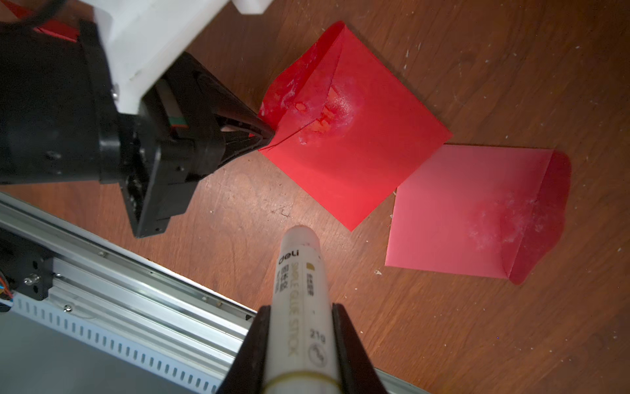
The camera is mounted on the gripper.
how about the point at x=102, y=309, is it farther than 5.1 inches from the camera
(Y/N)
Y

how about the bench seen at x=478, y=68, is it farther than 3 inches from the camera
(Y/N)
Y

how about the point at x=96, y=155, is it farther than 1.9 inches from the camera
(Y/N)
Y

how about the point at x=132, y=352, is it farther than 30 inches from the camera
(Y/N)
N

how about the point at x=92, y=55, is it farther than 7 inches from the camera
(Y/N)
N

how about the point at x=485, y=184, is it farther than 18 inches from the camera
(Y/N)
N

